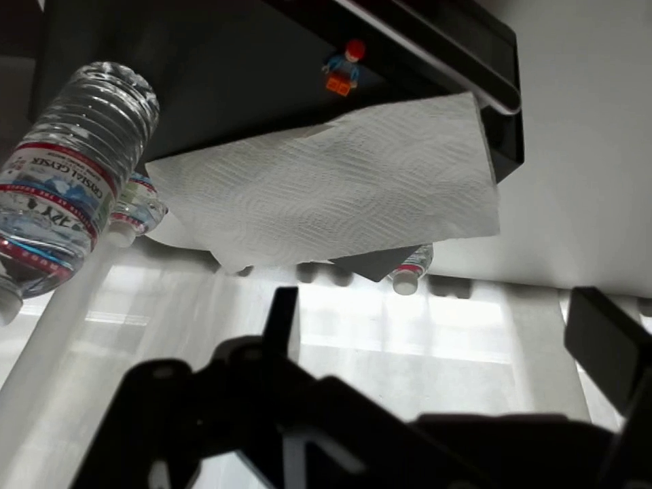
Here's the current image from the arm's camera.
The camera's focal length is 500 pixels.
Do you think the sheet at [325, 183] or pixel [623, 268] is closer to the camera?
sheet at [325, 183]

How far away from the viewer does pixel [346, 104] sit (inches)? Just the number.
14.4

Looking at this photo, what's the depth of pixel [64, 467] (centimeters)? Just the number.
63.6

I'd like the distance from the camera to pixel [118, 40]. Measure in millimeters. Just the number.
353

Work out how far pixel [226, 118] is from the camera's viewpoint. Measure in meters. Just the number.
0.391

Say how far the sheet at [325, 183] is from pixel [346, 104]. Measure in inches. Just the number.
2.8

